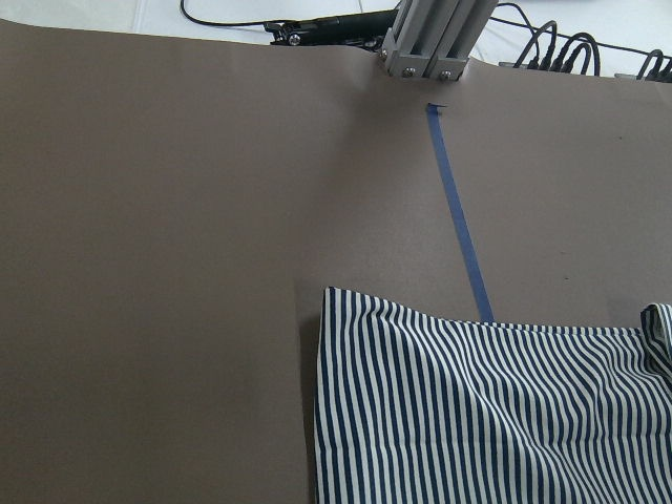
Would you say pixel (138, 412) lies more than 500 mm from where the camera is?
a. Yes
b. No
b
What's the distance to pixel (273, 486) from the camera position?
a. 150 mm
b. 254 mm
b
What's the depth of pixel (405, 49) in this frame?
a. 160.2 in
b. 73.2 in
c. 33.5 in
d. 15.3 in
d
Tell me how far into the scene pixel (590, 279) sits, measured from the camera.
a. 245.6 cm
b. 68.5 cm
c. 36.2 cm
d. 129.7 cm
c
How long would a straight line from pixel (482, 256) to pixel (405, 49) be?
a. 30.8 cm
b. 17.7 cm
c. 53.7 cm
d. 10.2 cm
b
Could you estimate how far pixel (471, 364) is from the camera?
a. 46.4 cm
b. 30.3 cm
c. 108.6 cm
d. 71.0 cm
b
